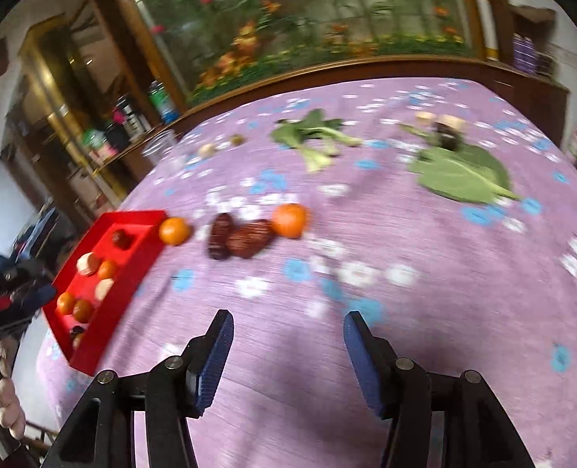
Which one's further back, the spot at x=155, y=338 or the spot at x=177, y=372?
The spot at x=155, y=338.
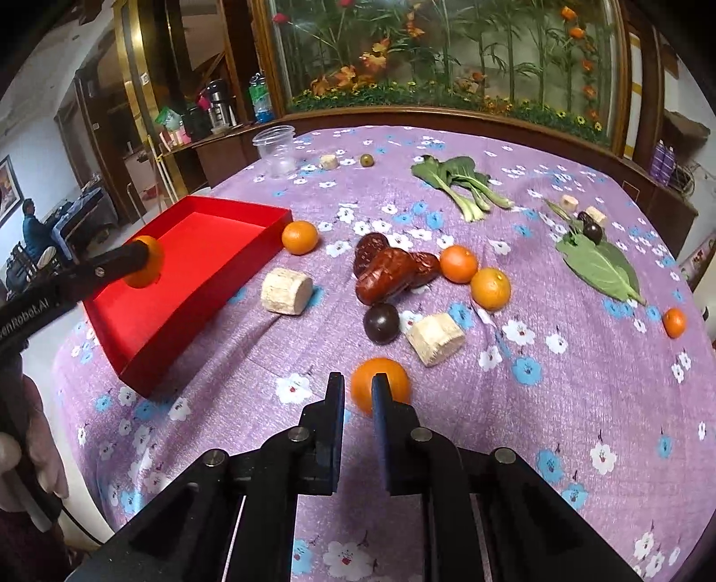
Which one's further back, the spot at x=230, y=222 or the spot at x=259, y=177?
The spot at x=259, y=177.
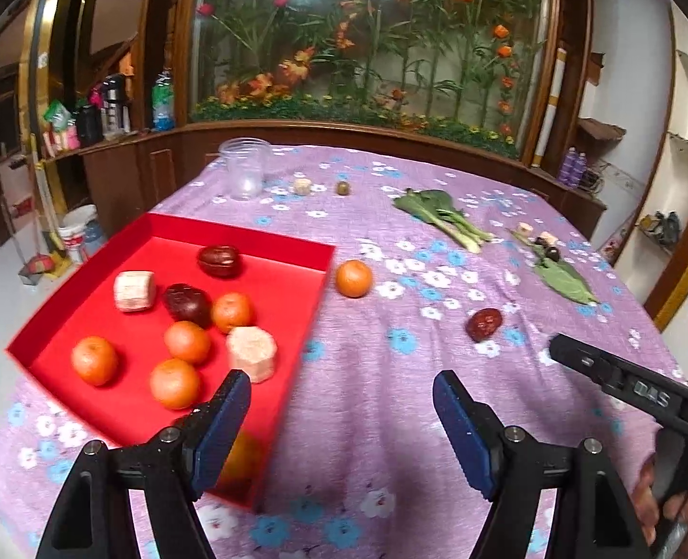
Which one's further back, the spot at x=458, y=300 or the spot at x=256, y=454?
The spot at x=458, y=300.
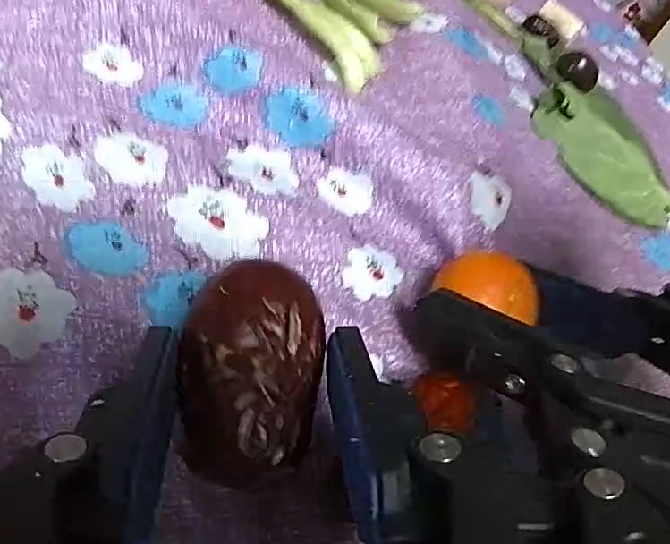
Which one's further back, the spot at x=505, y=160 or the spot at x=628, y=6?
The spot at x=628, y=6.
